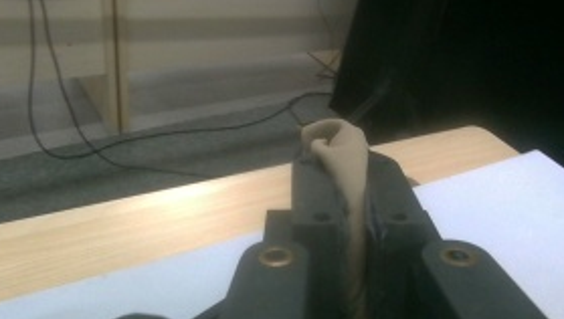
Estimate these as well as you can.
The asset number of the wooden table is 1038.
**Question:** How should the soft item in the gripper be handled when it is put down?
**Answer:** Lower it gently onto the table before opening the jaws, so that it doesn't drop in a crumpled heap.

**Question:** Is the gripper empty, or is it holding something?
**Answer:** The gripper is holding something between its jaws.

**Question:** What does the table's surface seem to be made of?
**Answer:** The tabletop looks like light-coloured wood or a wood-effect laminate.

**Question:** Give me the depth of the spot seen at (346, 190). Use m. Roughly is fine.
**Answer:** It's about 0.1 meters away.

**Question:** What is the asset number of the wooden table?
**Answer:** The wooden table's asset number is 1038.

